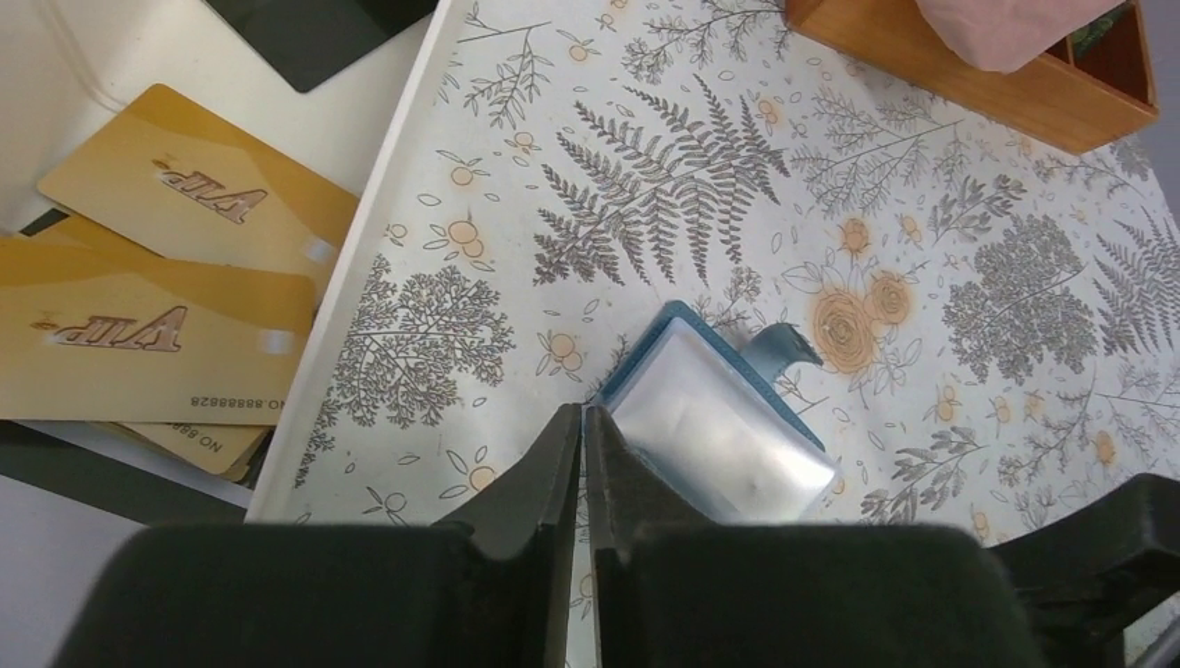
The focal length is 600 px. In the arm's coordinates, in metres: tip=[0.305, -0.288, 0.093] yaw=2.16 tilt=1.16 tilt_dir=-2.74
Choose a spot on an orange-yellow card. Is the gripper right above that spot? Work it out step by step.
Orange-yellow card: at (170, 177)
Going straight down, the gripper lands at: (497, 441)
Offset right in the picture ≈ -0.115 m
Offset up in the picture ≈ 0.079 m
Picture right, in the arm's axes = (cos(yaw), sin(yaw)) = (cos(2.16), sin(2.16)) = (-0.556, 0.831)
Picture up, in the arm's axes = (-sin(yaw), cos(yaw)) = (-0.831, -0.556)
Move = offset right × picture right + offset up × picture up = -0.115 × (-0.556, 0.831) + 0.079 × (-0.831, -0.556) = (-0.002, -0.139) m
Goal = tip + move = (0.305, -0.288) + (-0.002, -0.139) = (0.303, -0.427) m
Distance to move = √((-0.002)² + (-0.139)²) = 0.139 m
Lined up (within 0.02 m)? 0.139 ≥ 0.02, so no
